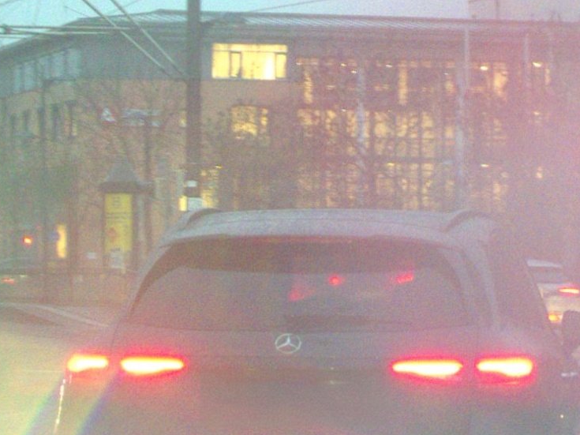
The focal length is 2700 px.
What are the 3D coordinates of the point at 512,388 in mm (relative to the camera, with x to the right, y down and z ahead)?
(728, 554, 8835)

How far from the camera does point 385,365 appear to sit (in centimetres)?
877

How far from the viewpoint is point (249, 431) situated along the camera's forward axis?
882cm

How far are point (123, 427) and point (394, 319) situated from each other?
95cm

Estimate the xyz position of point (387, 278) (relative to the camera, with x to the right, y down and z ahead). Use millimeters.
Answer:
(318, 197, 8845)

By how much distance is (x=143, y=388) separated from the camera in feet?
28.8

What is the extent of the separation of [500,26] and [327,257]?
94 cm

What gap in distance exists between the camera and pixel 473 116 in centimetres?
880

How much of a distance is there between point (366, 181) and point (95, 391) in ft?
3.69

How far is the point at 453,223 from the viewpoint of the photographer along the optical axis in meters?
8.83

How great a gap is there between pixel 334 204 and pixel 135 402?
92 centimetres

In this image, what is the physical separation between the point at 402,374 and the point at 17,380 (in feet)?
4.16

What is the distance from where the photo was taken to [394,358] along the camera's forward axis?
347 inches

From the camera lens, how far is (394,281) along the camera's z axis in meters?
8.83

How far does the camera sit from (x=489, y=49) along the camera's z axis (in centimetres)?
886

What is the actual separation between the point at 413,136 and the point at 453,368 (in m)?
0.76

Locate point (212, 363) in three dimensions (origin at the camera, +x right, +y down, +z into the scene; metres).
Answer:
(-0.25, 0.48, 8.85)

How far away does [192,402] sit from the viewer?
8818 millimetres
